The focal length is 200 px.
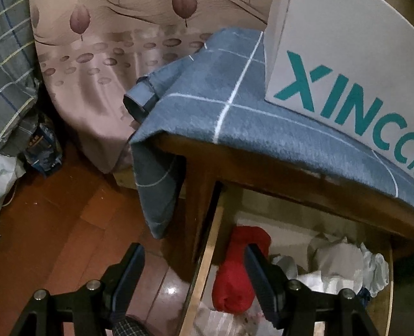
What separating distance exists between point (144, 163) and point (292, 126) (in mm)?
107

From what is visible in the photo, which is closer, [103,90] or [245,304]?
[245,304]

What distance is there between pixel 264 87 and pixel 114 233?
22.07 inches

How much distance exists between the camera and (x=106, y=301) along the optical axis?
0.186 feet

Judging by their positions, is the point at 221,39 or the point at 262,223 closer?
the point at 221,39

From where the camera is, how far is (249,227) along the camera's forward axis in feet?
0.905

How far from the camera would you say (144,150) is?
129mm

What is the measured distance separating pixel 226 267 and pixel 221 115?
19.3 cm

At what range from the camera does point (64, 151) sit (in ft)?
2.339

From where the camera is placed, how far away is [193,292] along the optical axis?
181 mm

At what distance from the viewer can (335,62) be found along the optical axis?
0.303ft

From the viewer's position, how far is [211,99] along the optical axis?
0.399 ft

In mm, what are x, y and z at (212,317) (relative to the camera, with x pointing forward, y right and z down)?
(212, 12, 204)

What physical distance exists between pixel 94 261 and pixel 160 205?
0.411 m

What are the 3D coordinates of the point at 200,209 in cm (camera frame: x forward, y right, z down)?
(24.8, -0.9, 5.3)

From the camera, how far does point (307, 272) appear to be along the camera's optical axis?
26.3 centimetres

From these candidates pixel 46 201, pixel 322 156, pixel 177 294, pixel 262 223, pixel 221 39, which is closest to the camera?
pixel 322 156
